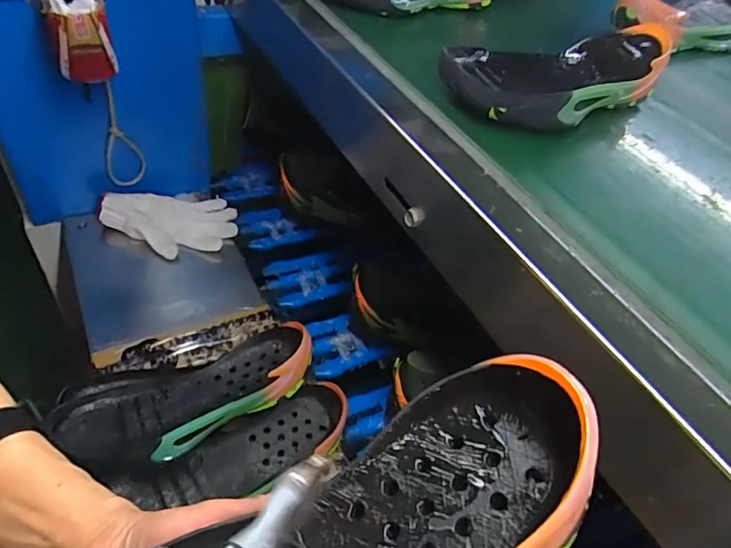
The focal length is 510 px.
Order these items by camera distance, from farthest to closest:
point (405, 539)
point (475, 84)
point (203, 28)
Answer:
point (203, 28)
point (475, 84)
point (405, 539)

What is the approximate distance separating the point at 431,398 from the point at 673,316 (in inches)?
7.35

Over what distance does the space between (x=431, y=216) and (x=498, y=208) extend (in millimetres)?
229

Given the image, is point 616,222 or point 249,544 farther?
point 616,222

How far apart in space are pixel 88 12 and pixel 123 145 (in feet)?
0.75

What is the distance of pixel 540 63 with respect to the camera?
0.51m

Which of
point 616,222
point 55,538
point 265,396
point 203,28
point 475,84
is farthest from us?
point 203,28

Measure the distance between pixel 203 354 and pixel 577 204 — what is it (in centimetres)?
50.3

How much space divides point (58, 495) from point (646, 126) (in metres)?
0.59

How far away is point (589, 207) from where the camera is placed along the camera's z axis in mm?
389

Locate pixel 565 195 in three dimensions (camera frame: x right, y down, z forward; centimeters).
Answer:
(15.6, -6.1, 39.9)

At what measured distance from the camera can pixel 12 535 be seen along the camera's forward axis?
0.27 metres

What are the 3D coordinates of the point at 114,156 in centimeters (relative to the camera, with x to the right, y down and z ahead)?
(-38.9, -18.1, 79.0)

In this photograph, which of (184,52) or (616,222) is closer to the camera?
(616,222)

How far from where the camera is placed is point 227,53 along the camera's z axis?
733 mm

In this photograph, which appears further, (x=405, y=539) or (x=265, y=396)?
(x=265, y=396)

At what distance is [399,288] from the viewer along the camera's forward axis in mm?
702

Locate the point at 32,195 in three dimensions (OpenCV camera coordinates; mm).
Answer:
(-500, -118, 767)

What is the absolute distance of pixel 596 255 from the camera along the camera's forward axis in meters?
0.36

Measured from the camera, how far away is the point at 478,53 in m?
0.47

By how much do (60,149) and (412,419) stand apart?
2.391ft

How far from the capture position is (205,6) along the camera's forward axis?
722mm

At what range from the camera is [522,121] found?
443 millimetres
